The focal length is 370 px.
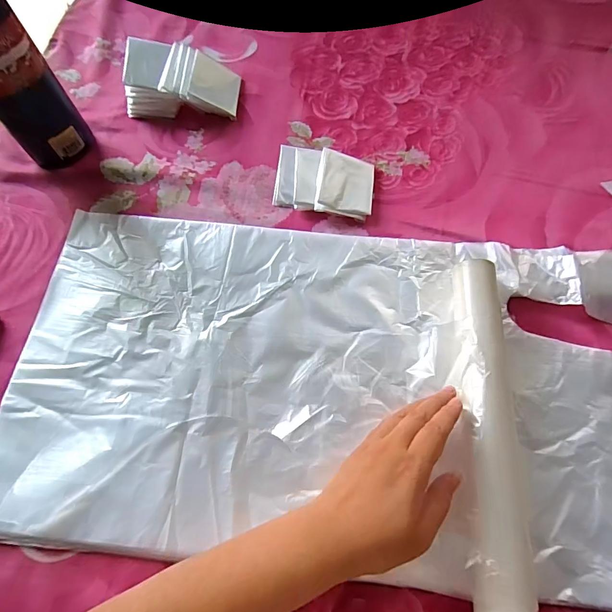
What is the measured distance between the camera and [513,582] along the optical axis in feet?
0.800

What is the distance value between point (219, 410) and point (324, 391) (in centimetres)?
9.3

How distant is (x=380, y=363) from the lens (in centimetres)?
34.6

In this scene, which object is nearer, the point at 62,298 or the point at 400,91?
the point at 62,298

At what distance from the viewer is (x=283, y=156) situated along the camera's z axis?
1.456 ft

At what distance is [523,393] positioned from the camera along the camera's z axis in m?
0.329

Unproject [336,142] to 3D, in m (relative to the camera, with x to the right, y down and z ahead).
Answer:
(0.038, -0.203, 0.464)

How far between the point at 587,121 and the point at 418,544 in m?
0.535

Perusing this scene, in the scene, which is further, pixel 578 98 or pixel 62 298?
pixel 578 98

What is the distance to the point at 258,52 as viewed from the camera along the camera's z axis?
1.752ft

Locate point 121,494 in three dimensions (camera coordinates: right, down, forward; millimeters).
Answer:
(-149, 152, 301)

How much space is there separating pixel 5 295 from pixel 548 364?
0.539 metres

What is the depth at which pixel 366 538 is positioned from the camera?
0.234m

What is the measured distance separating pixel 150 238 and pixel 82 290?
84mm

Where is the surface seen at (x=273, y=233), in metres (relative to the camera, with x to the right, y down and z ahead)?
(-0.035, -0.078, 0.401)

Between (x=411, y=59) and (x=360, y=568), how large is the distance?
60.2 centimetres

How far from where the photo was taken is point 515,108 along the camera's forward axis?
48.6cm

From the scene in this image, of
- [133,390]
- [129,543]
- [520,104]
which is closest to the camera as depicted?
[129,543]

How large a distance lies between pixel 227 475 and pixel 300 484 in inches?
2.39

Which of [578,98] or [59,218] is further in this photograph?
[578,98]

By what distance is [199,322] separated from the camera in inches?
14.21

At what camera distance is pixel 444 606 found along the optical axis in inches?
10.75

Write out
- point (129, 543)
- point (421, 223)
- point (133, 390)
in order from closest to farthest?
1. point (129, 543)
2. point (133, 390)
3. point (421, 223)
